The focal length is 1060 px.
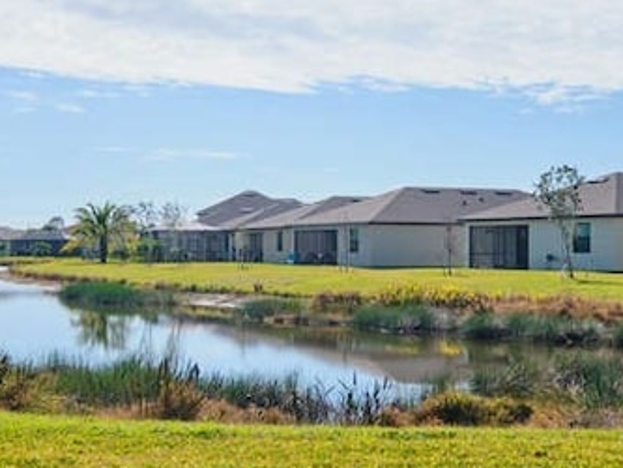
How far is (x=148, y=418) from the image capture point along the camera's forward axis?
11857 mm

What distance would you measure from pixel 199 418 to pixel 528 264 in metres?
35.7

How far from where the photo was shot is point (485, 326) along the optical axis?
25658 millimetres

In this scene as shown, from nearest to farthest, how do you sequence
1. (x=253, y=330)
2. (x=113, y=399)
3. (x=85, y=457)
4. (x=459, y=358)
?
(x=85, y=457) < (x=113, y=399) < (x=459, y=358) < (x=253, y=330)

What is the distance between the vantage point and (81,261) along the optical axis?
240 ft

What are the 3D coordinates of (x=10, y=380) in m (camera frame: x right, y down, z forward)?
(-4.02, 1.96, 13.77)

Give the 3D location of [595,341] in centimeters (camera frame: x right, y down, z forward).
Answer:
(611, 234, 2348)

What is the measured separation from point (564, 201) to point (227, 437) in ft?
104

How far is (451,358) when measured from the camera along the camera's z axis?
21551 mm

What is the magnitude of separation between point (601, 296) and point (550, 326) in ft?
12.5

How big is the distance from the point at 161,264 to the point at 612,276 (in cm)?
3155

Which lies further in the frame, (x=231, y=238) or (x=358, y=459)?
(x=231, y=238)

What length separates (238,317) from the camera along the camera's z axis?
31.3 m

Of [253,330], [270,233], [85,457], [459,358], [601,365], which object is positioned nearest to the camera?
[85,457]

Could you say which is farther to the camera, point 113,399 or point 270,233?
point 270,233

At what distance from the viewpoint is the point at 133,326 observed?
28.5m

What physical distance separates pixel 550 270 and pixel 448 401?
3165 centimetres

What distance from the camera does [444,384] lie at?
615 inches

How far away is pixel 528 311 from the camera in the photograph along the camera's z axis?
88.7ft

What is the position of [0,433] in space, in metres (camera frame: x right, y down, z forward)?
(-2.52, 1.62, 8.36)

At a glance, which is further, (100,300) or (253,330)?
(100,300)

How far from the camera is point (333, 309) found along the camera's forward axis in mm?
30631

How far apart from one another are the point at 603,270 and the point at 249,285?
44.0 ft
